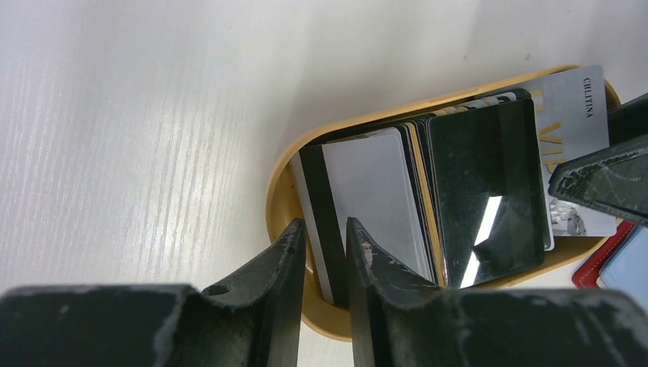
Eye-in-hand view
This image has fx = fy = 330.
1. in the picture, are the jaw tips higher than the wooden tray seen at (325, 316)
yes
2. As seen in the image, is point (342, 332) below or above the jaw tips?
below
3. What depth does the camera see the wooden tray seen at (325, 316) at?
155 millimetres
